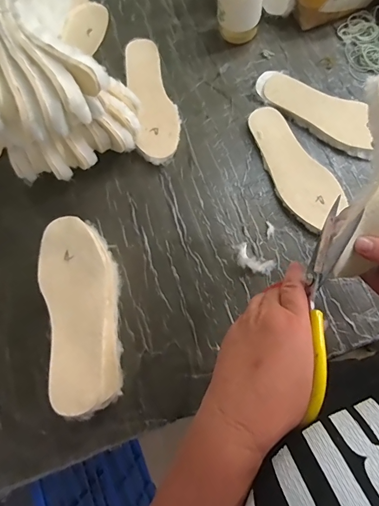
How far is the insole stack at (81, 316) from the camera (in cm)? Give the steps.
Opposite edges: (72, 216), (90, 415)
Physical span: about 28.5 cm
Apparent span = sqrt((90 - 72)^2 + (415 - 216)^2) = 200 px
Focal length: about 350 px
Distance from the camera = focal length * physical span / apparent span = 350 * 28.5 / 200 = 49.9 cm
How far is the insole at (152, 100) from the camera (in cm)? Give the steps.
Opposite edges: (143, 38), (163, 163)
Physical span: about 23.4 cm
Apparent span = sqrt((163 - 143)^2 + (163 - 38)^2) = 127 px
Distance from the camera = focal length * physical span / apparent span = 350 * 23.4 / 127 = 64.5 cm
